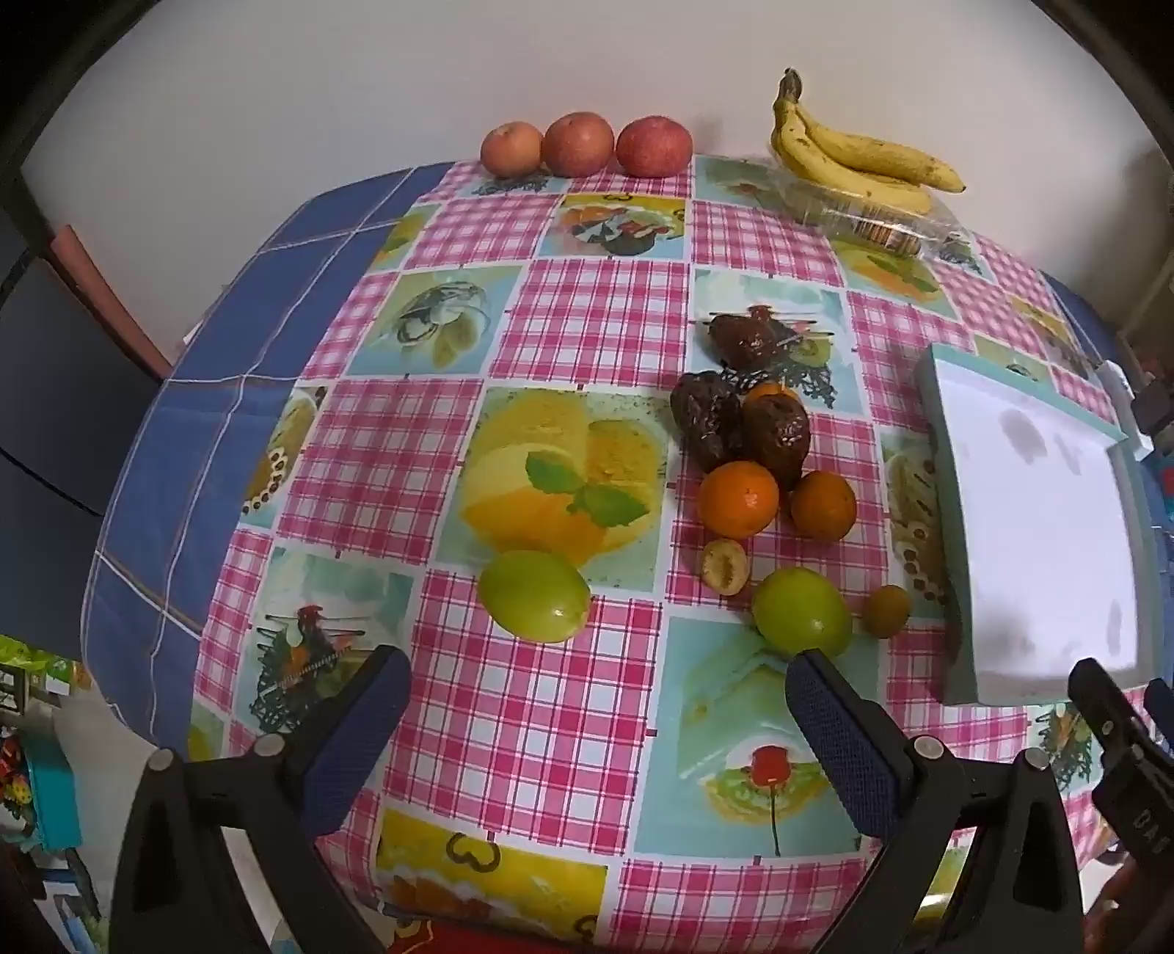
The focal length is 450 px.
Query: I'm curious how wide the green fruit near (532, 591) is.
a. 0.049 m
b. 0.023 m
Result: a
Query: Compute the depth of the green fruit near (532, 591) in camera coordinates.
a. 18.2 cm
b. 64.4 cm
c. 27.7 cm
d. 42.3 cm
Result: a
